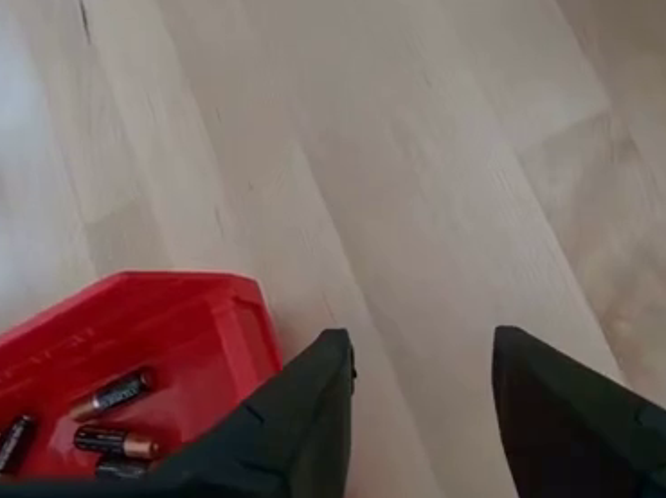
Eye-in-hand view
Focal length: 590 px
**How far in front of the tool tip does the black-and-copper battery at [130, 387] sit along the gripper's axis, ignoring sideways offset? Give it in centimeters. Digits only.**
16.9

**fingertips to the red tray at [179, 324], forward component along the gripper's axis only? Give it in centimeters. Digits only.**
15.4

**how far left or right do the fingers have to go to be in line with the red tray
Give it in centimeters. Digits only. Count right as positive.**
-10.0

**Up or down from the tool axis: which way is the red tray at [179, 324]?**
down

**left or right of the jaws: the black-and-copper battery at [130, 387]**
left

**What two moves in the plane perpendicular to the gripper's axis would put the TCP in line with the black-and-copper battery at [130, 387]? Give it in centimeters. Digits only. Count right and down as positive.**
[-13.5, 11.4]

